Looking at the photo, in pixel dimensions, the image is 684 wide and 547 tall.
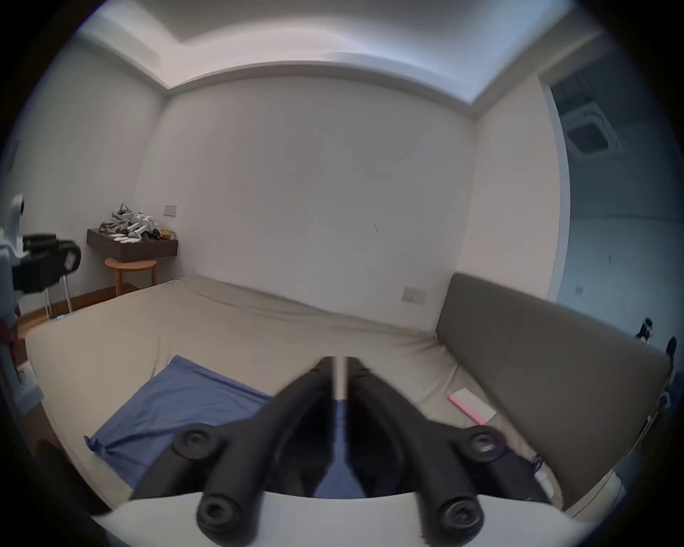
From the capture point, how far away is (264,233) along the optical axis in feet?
4.458

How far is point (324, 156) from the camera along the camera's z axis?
1267mm

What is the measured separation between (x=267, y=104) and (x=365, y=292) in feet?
5.589

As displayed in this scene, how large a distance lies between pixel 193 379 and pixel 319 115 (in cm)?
172.2

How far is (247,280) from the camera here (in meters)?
1.414

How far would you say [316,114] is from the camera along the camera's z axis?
1.207 m

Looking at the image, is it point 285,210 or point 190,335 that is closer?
point 190,335

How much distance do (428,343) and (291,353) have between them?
90.6 cm

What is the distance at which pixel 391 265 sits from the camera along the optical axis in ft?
4.539

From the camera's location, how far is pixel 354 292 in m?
1.415

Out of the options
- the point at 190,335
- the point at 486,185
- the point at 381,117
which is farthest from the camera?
the point at 381,117

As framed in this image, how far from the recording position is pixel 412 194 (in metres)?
1.303

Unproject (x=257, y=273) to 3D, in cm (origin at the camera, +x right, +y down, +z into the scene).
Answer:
(-62.6, -0.1, 140.4)

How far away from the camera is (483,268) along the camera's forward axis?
3.502 feet

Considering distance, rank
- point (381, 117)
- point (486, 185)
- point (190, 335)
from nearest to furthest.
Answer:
1. point (190, 335)
2. point (486, 185)
3. point (381, 117)

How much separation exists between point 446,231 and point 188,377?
65.43 inches

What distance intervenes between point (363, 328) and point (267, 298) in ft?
2.233

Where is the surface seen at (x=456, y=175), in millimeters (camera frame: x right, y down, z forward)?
(876, -754, 1266)

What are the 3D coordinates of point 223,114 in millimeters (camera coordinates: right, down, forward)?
(-1028, -1385, 1186)

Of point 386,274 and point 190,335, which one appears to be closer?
point 190,335

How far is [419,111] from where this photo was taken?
1.184 meters

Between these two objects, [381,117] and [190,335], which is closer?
[190,335]

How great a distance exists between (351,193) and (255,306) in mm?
967
